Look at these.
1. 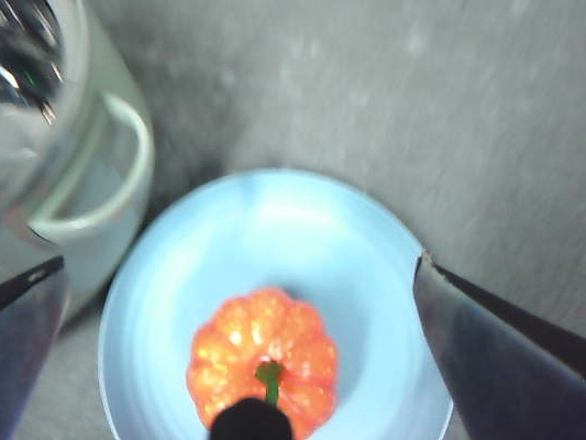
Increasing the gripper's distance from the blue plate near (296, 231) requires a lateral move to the left.
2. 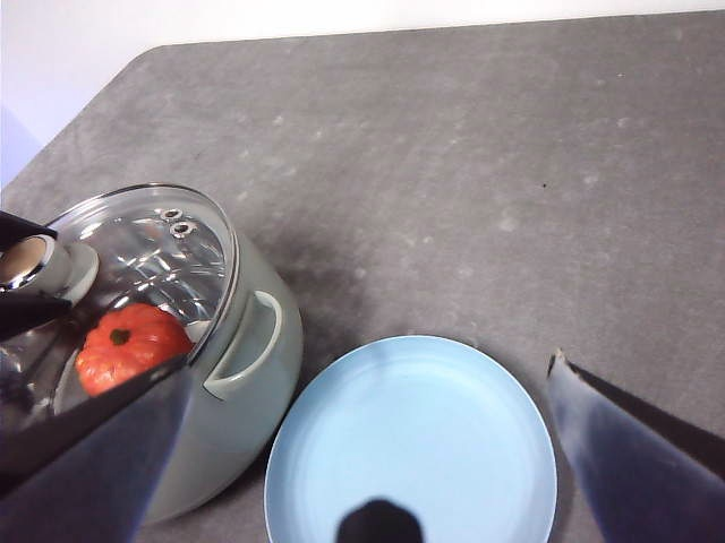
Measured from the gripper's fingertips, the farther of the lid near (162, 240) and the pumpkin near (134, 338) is the lid.
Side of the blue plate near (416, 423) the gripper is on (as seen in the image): left
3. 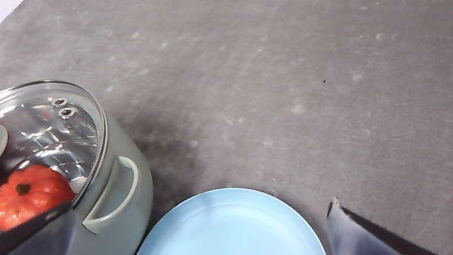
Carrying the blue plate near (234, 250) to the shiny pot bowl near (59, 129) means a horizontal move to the left in the frame.
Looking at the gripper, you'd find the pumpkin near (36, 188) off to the left in this shot.
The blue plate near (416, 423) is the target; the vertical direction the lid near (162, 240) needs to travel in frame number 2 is down.
